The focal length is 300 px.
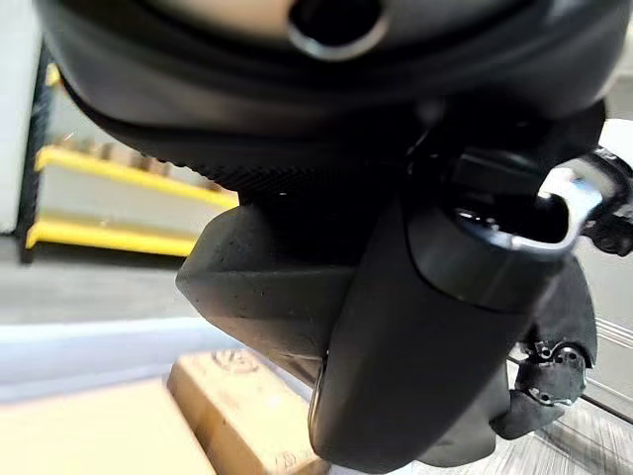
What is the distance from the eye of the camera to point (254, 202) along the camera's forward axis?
97 mm

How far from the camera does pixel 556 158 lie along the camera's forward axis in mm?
61

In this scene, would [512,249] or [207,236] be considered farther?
[207,236]

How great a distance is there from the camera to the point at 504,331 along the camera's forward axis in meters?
0.063

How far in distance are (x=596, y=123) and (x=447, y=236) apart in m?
0.038

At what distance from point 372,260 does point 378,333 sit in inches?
0.73

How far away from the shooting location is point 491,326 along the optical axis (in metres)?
0.063

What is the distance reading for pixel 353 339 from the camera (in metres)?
0.083

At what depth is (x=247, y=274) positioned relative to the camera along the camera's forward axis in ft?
0.311

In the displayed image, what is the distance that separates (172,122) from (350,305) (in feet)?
0.197

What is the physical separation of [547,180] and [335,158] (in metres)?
0.048

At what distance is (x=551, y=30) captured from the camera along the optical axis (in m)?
0.044

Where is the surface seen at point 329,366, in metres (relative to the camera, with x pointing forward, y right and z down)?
(0.090, 0.000, 0.035)

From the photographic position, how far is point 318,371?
0.321 feet

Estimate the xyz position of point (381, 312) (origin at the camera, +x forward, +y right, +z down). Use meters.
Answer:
(0.074, 0.013, 0.015)

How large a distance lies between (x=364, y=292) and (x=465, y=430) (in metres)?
0.113

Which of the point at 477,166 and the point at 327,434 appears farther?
the point at 327,434

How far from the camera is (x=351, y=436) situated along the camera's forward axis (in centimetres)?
8.6

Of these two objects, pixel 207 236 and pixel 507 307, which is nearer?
pixel 507 307

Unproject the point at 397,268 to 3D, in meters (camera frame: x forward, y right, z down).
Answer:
(0.069, 0.015, 0.004)
